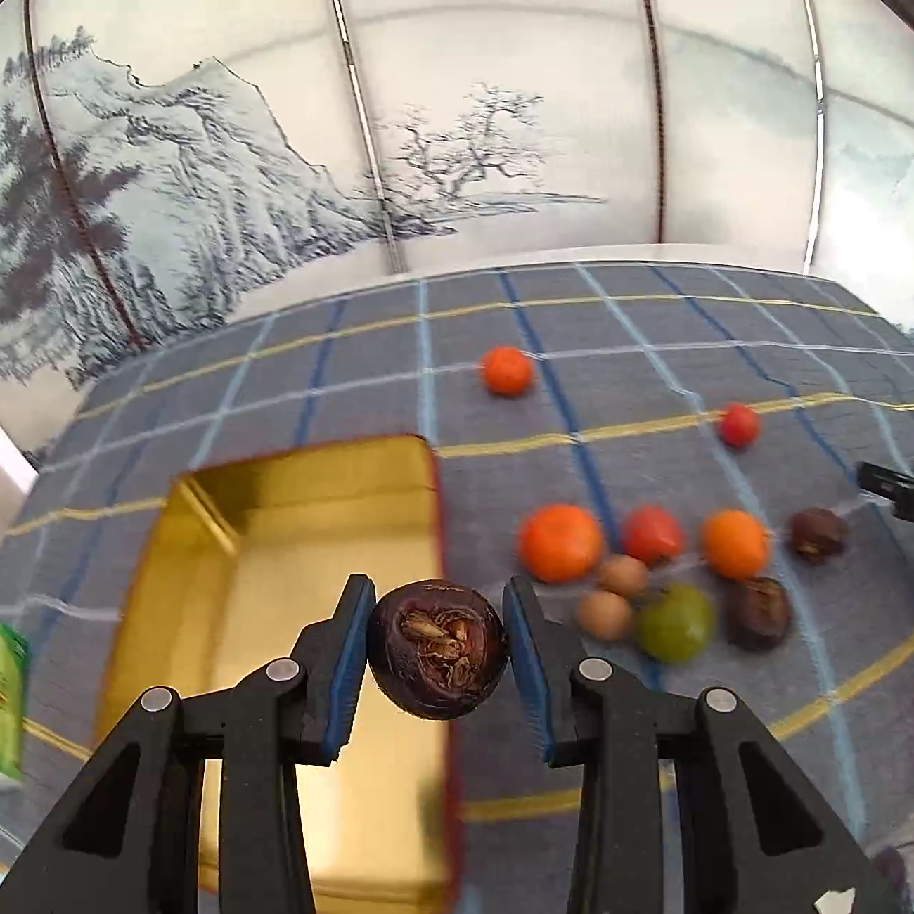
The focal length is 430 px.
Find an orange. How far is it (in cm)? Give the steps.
Location: (557, 538)
Edge pixels: (547, 505), (572, 580)
Span in the image = √((572 - 547)² + (580 - 505)²) = 79 px
True span ≈ 3.9 cm
Depth = focal length · true span / span in the image = 430 · 3.9 / 79 = 21.2 cm
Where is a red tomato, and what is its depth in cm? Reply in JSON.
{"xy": [737, 427], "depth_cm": 24.6}
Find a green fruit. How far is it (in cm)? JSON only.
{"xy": [679, 620], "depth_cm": 16.2}
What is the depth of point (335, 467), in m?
0.259
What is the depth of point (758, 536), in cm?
18.0
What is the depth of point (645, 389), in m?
0.314
